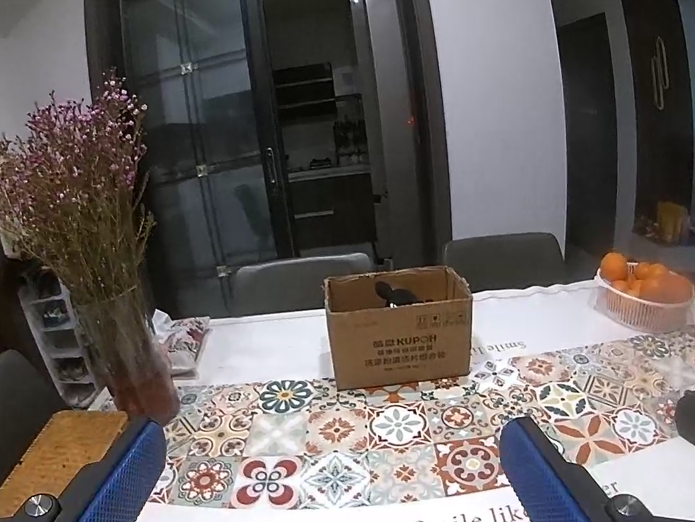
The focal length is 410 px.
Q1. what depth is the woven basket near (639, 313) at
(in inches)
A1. 26.6 inches

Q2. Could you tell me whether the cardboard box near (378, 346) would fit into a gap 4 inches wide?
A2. no

